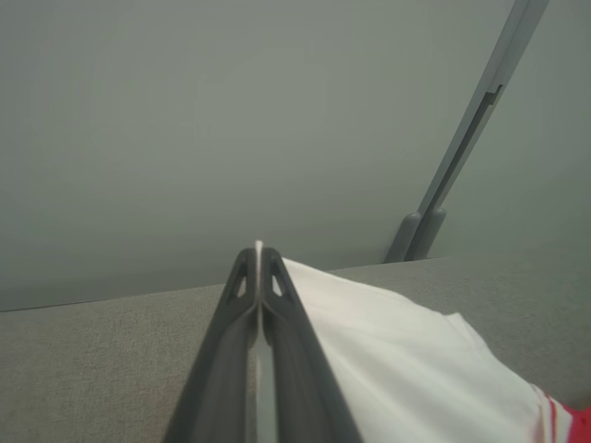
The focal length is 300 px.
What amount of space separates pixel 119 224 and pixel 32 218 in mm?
101

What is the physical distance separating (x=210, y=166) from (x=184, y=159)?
32 mm

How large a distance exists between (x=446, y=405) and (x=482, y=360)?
0.062 meters

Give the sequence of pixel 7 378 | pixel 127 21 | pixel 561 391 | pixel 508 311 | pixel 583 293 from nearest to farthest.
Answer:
pixel 7 378 → pixel 561 391 → pixel 127 21 → pixel 508 311 → pixel 583 293

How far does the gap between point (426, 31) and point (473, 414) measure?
37.9 cm

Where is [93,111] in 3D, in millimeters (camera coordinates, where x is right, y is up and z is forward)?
(-206, 114, 292)

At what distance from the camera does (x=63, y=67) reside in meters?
0.261

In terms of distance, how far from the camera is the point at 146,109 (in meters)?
0.307

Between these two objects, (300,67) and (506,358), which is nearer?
(506,358)

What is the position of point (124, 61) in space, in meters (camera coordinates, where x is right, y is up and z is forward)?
(-0.163, 0.153, 0.275)

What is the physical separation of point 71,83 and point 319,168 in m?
0.296

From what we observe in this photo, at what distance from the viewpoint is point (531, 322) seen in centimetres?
29.5

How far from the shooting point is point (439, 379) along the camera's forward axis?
21.7cm

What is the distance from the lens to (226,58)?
0.302 meters

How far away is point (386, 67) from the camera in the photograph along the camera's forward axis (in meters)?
0.366

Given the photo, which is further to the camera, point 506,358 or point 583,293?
point 583,293

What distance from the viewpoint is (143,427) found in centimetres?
15.8

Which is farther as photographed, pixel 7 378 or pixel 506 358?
pixel 506 358

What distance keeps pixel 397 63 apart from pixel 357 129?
0.275ft

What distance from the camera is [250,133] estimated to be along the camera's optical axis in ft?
1.178

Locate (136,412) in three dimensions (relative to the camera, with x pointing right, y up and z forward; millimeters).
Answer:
(-95, -114, 164)

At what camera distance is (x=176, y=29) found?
275mm

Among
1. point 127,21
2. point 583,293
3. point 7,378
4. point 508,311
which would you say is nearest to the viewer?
point 7,378
